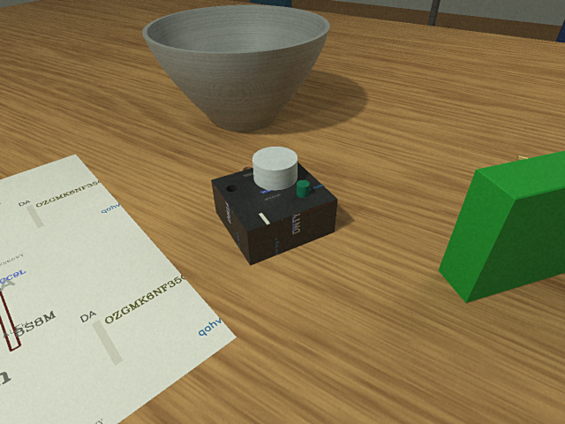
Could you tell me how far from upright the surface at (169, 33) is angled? ~20 degrees.
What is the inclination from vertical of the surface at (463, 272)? ~0 degrees.
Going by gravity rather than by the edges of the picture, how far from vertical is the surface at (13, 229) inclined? ~90 degrees.
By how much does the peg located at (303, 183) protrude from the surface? ~10 millimetres.
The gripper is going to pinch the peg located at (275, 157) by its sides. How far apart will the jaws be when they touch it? ~36 millimetres.
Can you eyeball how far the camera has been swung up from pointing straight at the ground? ~50 degrees.
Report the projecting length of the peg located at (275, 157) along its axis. ~19 millimetres.
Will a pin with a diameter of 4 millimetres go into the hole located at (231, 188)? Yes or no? Yes.
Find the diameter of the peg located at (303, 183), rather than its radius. ~10 millimetres.
